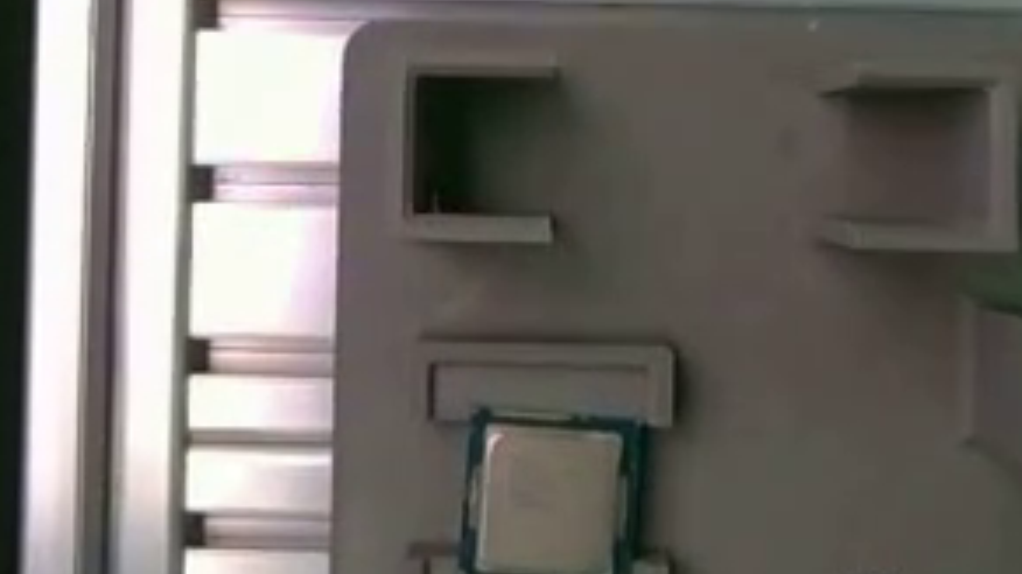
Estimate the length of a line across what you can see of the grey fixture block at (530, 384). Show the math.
True size ≈ 5.5 cm
Opposite edges: (421, 382), (673, 387)
Size in pixels = √((673 - 421)² + (387 - 382)²) = 252 px
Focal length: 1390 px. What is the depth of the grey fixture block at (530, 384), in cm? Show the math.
Depth = focal length · true size / size in pixels = 1390 · 5.5 / 252 = 30.3 cm
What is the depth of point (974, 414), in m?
0.31
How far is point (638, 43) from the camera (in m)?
0.32
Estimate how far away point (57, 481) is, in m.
0.32
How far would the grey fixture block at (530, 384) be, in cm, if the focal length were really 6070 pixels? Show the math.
Depth = focal length · true size / size in pixels = 6070 · 5.5 / 252 = 132.5 cm
